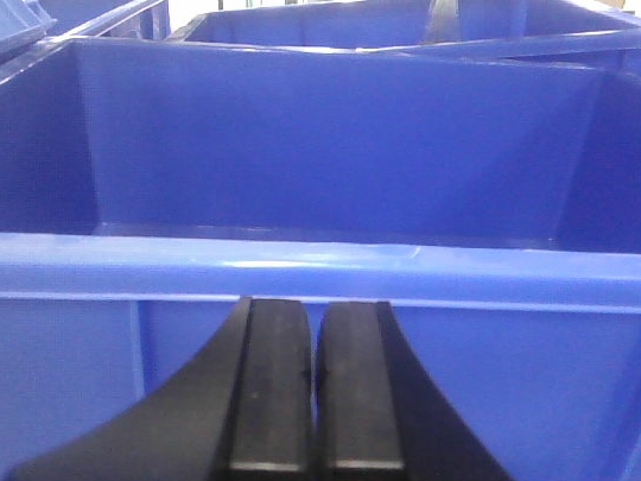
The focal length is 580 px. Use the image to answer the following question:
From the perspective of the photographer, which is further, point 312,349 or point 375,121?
point 375,121

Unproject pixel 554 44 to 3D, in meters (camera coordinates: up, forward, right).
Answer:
(0.172, 0.514, 0.204)

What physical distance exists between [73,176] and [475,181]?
34.9 centimetres

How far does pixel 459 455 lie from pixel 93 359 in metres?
0.170

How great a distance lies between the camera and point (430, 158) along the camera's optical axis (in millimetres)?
528

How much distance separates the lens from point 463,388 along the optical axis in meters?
0.232

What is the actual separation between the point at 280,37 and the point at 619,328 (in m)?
0.735

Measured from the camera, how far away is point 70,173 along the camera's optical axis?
45.6 cm

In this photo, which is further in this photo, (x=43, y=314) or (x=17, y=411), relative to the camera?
(x=17, y=411)

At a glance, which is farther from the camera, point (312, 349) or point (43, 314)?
point (43, 314)

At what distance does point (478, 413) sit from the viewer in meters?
0.240

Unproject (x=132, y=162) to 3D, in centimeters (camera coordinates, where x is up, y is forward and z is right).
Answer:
(7.0, 51.2, -16.7)

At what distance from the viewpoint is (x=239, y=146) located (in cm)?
51.2

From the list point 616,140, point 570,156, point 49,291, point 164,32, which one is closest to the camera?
point 49,291

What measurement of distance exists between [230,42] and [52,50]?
1.528 feet

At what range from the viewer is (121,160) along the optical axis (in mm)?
510

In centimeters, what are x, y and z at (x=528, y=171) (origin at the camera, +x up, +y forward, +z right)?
(6.3, 54.0, 18.9)

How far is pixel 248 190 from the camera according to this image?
0.531 m

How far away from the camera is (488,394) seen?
0.235 m

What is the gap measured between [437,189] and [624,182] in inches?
5.87

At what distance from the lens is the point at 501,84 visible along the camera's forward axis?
50.5cm

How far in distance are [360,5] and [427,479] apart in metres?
0.866

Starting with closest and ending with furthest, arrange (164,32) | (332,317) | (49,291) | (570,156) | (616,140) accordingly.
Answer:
1. (332,317)
2. (49,291)
3. (616,140)
4. (570,156)
5. (164,32)
